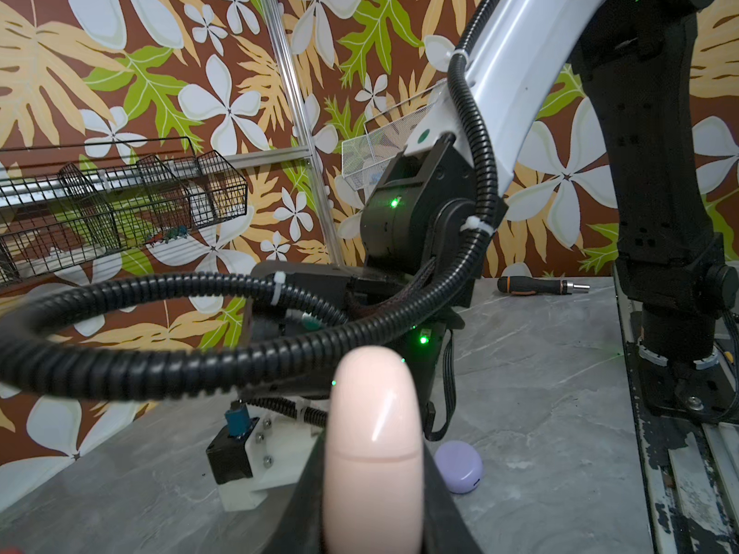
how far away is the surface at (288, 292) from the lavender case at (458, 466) Around 26.8 centimeters.
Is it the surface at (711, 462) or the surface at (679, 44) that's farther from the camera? The surface at (711, 462).
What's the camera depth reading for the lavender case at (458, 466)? Around 31.0 centimeters.
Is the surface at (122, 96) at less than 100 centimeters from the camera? Yes.
